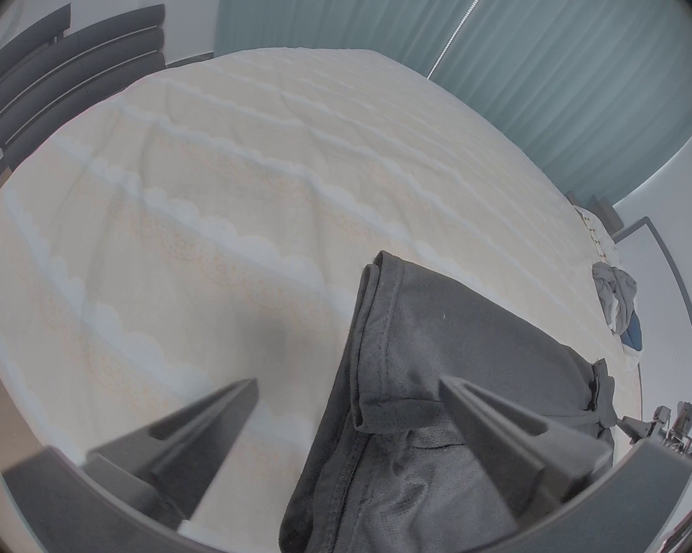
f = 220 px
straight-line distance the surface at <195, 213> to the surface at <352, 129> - 19.9 centimetres
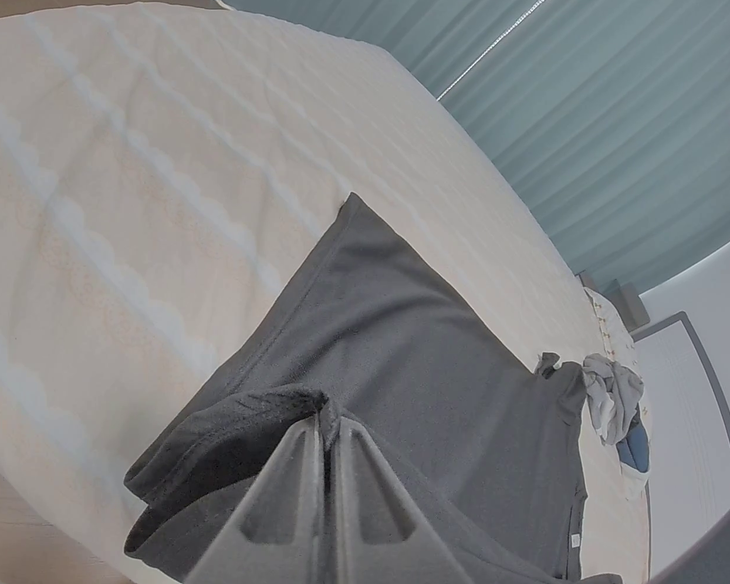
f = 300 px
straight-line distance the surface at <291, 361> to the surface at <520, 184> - 165.4 centimetres
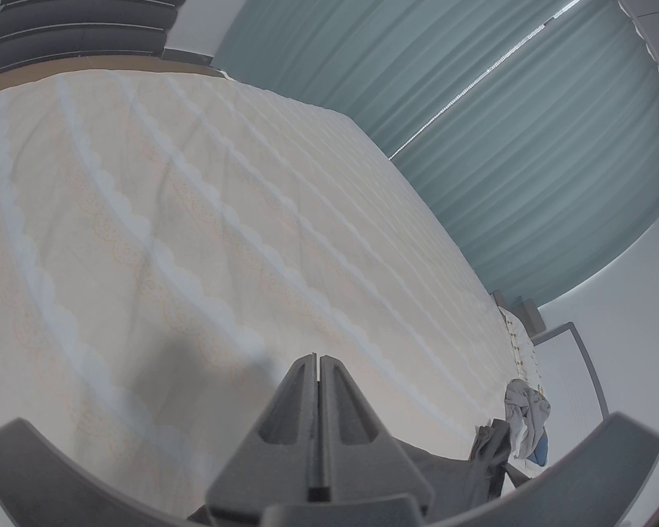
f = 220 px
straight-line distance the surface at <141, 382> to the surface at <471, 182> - 153.7 centimetres
